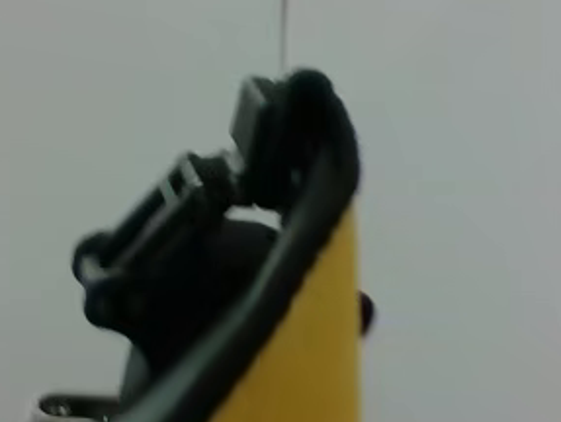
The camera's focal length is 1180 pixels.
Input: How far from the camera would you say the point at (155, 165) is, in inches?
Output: Roughly 31 in from the viewpoint.
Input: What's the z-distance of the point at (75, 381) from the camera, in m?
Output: Approximately 0.75 m.
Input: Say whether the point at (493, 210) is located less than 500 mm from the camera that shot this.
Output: no
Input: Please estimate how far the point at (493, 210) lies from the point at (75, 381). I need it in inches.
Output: Roughly 12 in in a straight line.
